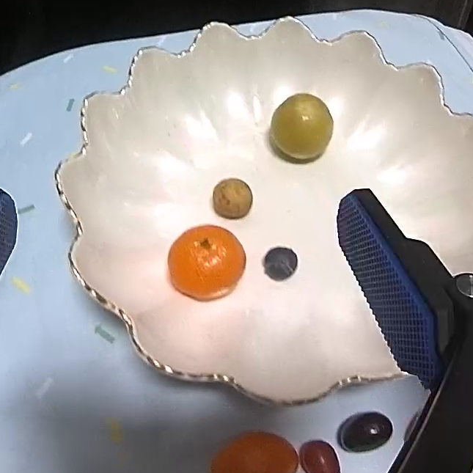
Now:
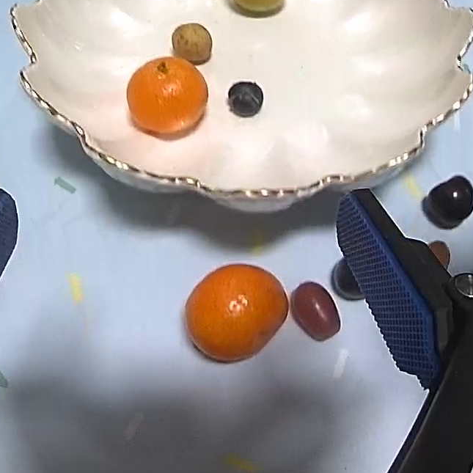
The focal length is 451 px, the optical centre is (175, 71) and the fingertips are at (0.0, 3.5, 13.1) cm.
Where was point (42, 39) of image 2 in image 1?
[86, 199]
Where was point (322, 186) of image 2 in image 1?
[342, 386]
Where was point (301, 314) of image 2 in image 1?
[308, 466]
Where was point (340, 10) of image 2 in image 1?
[380, 158]
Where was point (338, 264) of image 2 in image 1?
[344, 424]
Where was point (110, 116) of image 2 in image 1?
[149, 275]
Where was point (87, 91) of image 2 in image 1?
[128, 245]
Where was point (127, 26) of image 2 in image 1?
[169, 168]
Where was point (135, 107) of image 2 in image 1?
[174, 272]
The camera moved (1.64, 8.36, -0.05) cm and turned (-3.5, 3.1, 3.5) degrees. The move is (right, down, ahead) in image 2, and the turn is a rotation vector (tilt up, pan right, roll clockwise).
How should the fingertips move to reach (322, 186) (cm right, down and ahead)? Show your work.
Match in image 1: (342, 386)
Lens distortion: too large to triangulate
Estimated depth ~ 17.4 cm
Right of the camera ~ 6.0 cm
Down from the camera ~ 4.7 cm
From the fingertips = (right, down, depth) - fingertips = (6.0, 4.7, 17.4) - (0.0, 3.5, 13.1) = (6.0, 1.2, 4.3) cm
Between the fingers? no
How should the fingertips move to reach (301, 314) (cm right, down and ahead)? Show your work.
Match in image 1: (308, 466)
Lens distortion: too large to triangulate
Estimated depth ~ 17.6 cm
Right of the camera ~ 5.6 cm
Down from the camera ~ 11.0 cm
From the fingertips = (right, down, depth) - fingertips = (5.6, 11.0, 17.6) - (0.0, 3.5, 13.1) = (5.6, 7.5, 4.5) cm
Between the fingers? no
